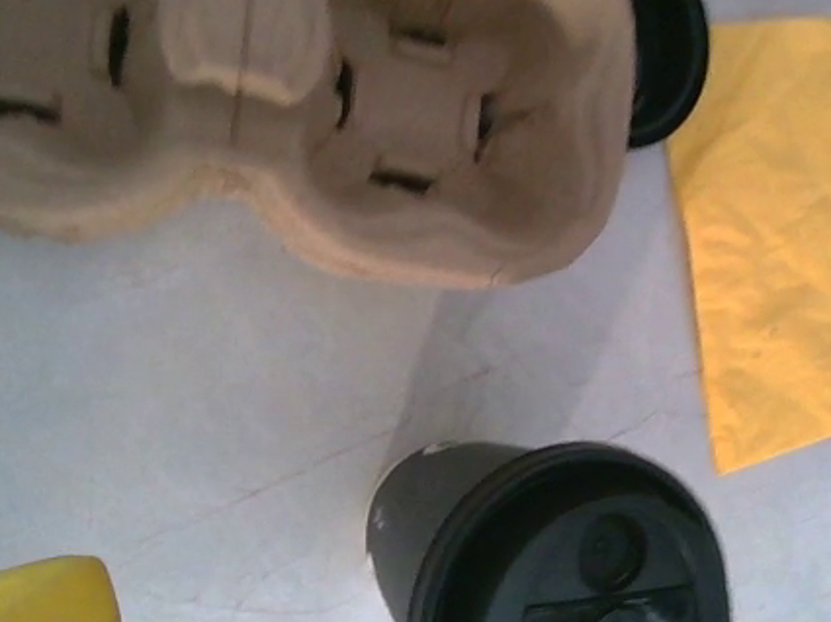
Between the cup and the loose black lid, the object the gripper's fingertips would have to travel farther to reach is the loose black lid.
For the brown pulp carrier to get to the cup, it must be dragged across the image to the right.
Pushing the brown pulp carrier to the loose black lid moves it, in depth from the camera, farther
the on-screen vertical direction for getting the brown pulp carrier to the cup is down
